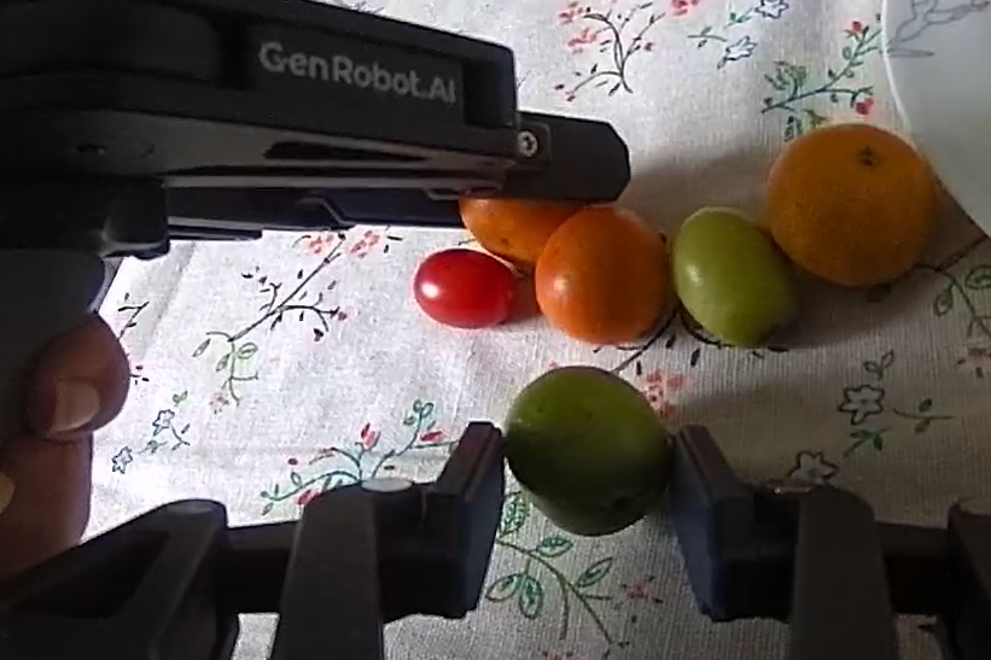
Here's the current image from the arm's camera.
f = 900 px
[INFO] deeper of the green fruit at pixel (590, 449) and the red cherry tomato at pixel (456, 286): the red cherry tomato
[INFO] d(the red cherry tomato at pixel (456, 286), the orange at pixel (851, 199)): 9.7 cm
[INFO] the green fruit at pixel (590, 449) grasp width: 2.4 cm
